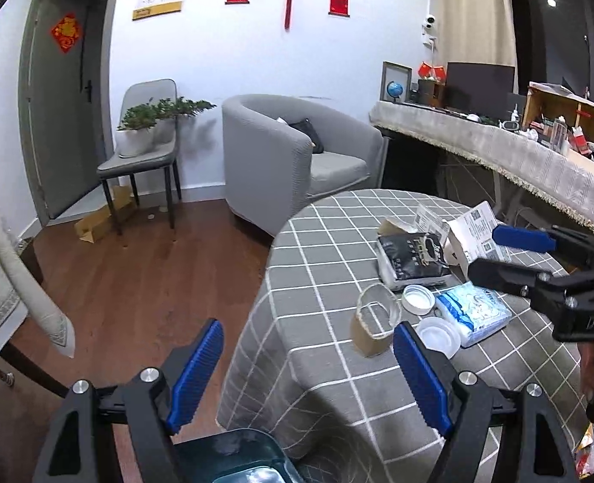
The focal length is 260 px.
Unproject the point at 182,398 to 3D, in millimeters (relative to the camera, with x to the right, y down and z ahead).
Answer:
(-38, 51, 69)

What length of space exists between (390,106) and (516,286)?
64.97 inches

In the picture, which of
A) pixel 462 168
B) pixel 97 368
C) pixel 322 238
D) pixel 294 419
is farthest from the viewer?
pixel 462 168

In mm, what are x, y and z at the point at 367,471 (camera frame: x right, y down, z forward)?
(53, 176, 137)

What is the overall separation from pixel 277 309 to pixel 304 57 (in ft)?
5.331

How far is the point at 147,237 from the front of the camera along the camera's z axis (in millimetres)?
1250

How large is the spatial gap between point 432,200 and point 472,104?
4.520ft

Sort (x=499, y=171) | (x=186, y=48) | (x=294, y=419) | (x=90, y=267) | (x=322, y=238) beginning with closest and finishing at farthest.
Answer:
(x=294, y=419) → (x=322, y=238) → (x=499, y=171) → (x=90, y=267) → (x=186, y=48)

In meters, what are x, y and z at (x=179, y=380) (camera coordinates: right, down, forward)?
(-0.041, 0.046, 0.074)

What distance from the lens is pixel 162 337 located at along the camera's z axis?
74.1 cm

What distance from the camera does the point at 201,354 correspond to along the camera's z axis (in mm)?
90

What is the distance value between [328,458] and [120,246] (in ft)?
4.450

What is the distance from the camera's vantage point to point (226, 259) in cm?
111.7

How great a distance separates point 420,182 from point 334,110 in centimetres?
80.3

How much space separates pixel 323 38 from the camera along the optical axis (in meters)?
1.265

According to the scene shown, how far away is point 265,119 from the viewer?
911mm

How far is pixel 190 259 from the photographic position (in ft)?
3.647

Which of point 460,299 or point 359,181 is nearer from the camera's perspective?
point 460,299

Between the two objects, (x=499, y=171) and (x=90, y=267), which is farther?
(x=90, y=267)

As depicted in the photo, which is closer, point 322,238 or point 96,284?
point 322,238

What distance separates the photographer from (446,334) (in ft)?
0.585

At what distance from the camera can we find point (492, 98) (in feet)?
3.384

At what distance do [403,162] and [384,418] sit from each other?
1698mm
